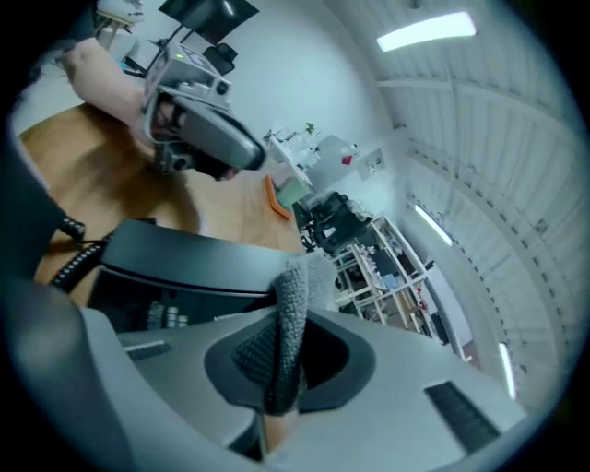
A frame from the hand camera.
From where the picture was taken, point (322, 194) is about 2.40 meters away.
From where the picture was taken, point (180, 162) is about 0.12 meters away.
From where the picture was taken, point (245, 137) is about 0.10 meters away.
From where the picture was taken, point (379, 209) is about 2.89 meters away.
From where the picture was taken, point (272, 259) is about 0.12 meters away.
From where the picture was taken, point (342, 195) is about 2.40 meters away.
